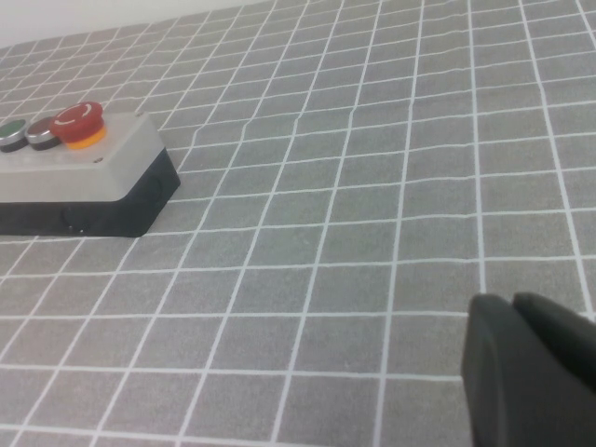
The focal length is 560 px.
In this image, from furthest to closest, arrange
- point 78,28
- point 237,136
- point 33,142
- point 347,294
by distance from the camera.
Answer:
point 78,28 → point 237,136 → point 33,142 → point 347,294

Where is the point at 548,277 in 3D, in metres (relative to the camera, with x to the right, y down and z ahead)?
(0.126, 0.024, 0.278)

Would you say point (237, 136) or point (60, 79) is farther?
point (60, 79)

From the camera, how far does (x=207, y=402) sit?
0.913 feet

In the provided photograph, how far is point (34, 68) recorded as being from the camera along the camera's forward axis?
763mm

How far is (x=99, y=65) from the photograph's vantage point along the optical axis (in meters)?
0.703

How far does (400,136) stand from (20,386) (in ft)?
0.973

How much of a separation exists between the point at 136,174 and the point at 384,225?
17.7cm

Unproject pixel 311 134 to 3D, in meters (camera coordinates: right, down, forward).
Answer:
(0.017, -0.076, 0.449)

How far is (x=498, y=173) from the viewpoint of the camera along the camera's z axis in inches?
13.77

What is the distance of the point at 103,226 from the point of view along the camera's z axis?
406mm

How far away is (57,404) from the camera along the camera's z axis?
305 millimetres

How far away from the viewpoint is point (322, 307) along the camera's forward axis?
30.5 cm

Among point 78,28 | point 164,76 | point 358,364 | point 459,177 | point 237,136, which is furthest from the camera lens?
point 78,28

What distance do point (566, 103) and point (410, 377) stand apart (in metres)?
0.240

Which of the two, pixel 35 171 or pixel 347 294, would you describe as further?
pixel 35 171

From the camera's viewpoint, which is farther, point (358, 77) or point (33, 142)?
point (358, 77)

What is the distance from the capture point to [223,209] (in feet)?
1.318

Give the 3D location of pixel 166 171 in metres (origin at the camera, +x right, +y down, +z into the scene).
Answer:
(-0.094, -0.044, 0.426)

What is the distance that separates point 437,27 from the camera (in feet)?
1.754

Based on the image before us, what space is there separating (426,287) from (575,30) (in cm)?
29.8

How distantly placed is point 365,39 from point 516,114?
216 millimetres

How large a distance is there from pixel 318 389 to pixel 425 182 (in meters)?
0.163
